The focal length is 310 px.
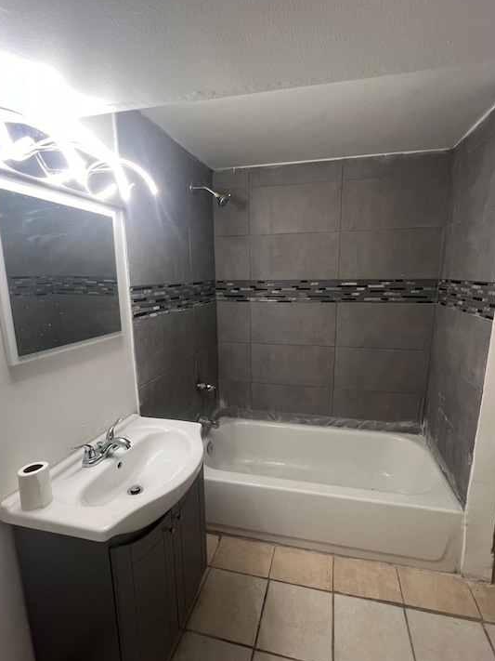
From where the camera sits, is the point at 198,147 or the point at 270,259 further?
the point at 270,259

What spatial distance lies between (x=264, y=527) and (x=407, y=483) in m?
0.99

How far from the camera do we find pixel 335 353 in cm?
219

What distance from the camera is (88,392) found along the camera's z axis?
4.03 ft

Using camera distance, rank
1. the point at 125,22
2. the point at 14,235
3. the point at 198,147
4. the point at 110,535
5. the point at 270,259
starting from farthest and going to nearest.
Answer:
1. the point at 270,259
2. the point at 198,147
3. the point at 14,235
4. the point at 110,535
5. the point at 125,22

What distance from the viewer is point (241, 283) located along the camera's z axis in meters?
2.28

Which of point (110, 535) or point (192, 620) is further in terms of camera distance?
point (192, 620)

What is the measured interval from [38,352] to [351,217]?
1858 mm

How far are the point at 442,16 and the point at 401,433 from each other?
2144 mm

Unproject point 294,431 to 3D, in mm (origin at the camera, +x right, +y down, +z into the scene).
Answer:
(359, 761, 2285)

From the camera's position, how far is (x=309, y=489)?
5.12 feet

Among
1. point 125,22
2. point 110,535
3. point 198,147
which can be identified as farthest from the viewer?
point 198,147

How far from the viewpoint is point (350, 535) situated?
1.53 metres

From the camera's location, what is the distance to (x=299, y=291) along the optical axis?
218cm

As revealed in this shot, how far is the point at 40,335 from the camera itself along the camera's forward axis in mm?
1019

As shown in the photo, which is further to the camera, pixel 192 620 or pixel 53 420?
pixel 192 620

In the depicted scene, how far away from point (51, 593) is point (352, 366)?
1897 millimetres

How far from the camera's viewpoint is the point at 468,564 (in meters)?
1.40

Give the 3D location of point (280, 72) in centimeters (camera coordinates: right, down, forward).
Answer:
(9, -65, 81)

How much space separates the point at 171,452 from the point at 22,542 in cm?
52

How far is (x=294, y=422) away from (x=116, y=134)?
2.03 meters

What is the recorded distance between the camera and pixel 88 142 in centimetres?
120

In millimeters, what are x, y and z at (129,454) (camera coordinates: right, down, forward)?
(-461, 490, 1232)
